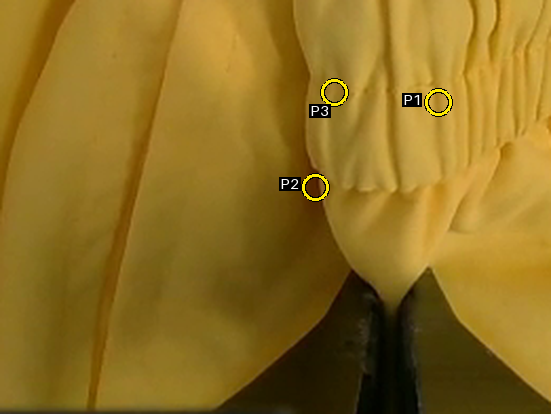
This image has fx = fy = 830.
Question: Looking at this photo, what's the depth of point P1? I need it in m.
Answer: Approximately 0.13 meters.

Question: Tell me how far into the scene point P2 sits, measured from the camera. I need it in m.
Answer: Approximately 0.14 meters.

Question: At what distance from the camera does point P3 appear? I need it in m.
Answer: Approximately 0.13 meters.

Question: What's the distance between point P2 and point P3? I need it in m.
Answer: Approximately 0.02 meters.

